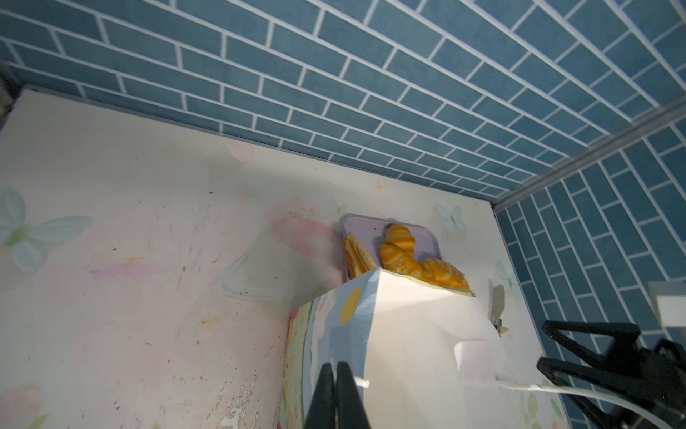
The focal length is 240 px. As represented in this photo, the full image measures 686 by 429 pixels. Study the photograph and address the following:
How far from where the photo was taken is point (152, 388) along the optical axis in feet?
1.006

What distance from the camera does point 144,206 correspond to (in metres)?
0.379

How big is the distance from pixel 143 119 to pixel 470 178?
0.816 m

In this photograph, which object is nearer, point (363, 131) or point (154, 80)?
point (154, 80)

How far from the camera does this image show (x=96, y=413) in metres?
0.279

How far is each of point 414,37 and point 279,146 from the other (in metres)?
0.326

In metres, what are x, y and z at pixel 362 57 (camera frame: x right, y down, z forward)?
(0.046, -0.274, 0.402)

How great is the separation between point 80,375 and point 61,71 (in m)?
0.428

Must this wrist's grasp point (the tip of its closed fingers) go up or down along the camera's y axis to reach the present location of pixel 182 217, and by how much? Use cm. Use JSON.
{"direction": "up", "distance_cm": 7.6}

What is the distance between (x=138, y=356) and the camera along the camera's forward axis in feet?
1.024

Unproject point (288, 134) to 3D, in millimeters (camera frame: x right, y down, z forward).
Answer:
(-103, -204, 533)

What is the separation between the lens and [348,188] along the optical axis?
579 millimetres

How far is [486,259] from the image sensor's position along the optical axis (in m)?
0.725

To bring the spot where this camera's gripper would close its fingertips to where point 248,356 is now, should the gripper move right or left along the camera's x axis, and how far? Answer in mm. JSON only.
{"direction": "left", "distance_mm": 128}

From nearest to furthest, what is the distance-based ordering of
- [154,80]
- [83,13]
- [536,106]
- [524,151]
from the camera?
[83,13]
[154,80]
[536,106]
[524,151]

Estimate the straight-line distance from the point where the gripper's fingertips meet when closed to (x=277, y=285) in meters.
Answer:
0.341

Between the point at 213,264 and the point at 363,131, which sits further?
the point at 363,131

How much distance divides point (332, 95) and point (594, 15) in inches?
16.33

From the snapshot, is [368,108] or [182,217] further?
[368,108]

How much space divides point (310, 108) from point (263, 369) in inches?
17.48

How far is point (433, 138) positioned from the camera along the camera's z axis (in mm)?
580

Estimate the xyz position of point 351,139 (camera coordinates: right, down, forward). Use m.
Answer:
(0.039, -0.203, 0.564)

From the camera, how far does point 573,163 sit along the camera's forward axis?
26.99 inches

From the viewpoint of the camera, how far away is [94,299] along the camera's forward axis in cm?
31.4

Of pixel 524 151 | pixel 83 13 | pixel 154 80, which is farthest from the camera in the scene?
pixel 524 151

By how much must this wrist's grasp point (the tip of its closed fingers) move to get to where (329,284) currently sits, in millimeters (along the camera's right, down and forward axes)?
(-10, 41, 368)

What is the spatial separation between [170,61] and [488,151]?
71.4cm
